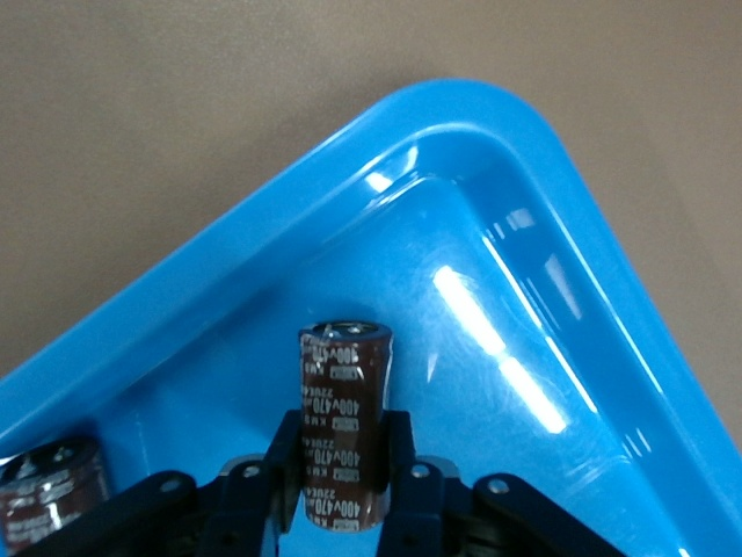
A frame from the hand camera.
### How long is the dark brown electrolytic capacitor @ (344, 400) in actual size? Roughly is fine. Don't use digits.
six centimetres

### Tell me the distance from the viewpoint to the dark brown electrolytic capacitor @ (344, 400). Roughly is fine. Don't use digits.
thirteen centimetres

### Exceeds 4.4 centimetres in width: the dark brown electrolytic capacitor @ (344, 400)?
no

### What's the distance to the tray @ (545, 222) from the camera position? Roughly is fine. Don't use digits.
thirteen centimetres

